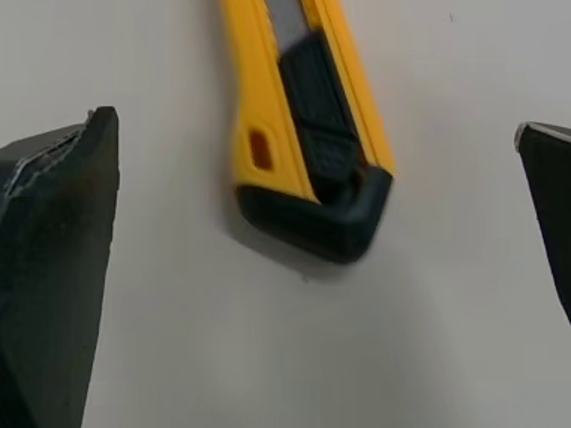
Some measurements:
Taking depth into account, what's the distance between the point at (336, 250) and the point at (243, 211)? Round it. Answer: 1 inch
Taking depth into account, what's the distance between the point at (306, 41) and the point at (289, 120)? Round it. Answer: 1 inch
Taking depth into account, what's the distance between the point at (333, 265) and the point at (12, 159)? Round it. Answer: 3 inches
